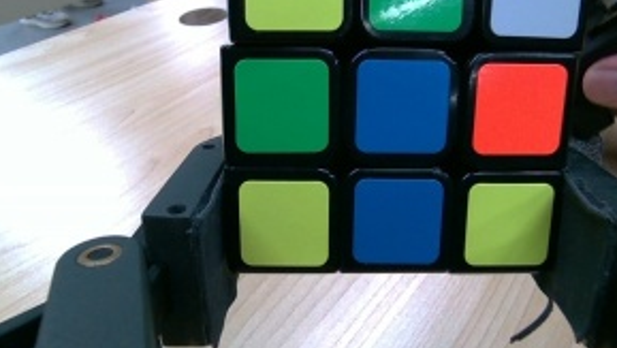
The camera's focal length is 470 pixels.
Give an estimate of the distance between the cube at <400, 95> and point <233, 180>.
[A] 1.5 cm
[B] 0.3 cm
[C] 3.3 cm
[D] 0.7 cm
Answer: C
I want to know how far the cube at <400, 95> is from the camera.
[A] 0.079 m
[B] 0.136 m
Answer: A
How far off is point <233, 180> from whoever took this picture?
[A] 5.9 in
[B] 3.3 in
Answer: B
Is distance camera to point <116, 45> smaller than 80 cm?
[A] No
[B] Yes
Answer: B
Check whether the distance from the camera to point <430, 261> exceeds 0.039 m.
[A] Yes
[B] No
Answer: A
